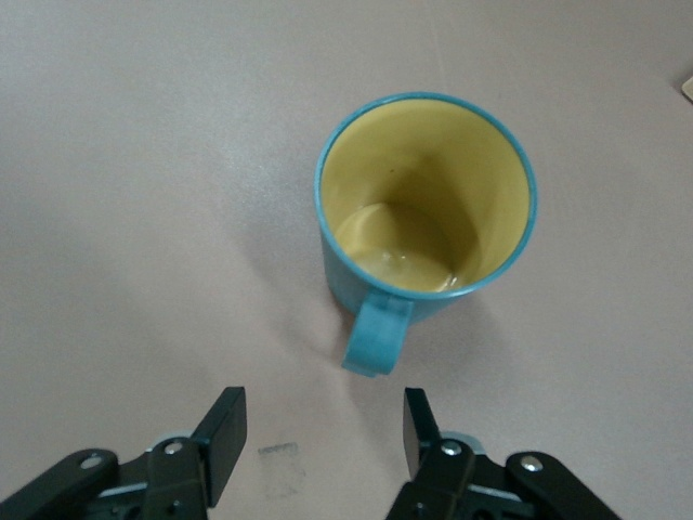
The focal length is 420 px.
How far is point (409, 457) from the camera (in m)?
0.14
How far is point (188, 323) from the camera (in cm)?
22.9
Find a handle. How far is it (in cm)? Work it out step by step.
Pixel: (379, 333)
Edges: (354, 327), (402, 342)
Span in the image = sqrt((402 - 354)^2 + (342 - 327)^2) = 50 px
Actual span ≈ 1.8 cm
Depth = focal length * actual span / span in the image = 420 * 1.8 / 50 = 15.1 cm
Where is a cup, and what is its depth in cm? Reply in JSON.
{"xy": [425, 190], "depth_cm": 23.0}
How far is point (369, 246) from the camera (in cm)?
24.5
